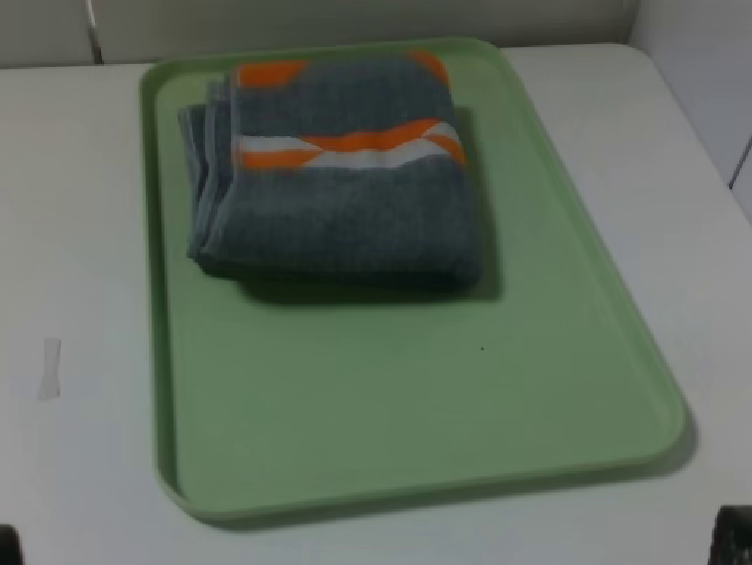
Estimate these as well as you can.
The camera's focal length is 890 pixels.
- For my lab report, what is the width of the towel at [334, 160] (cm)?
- About 14.3 cm across.
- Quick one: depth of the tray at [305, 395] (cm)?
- Close to 44.8 cm.
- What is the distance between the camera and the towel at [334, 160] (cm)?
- I'd estimate 48.9 cm.
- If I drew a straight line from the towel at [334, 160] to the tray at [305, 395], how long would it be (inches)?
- About 5.3 in.
